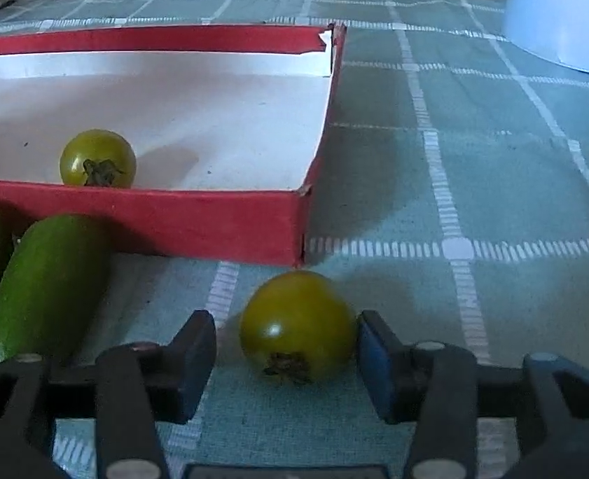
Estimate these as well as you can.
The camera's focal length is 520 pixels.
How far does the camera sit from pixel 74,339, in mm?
Pixel 74,339 sits about 158 mm away.
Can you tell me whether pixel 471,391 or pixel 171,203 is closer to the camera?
Pixel 471,391, it seems.
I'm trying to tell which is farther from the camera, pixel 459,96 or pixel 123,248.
The more distant is pixel 459,96.
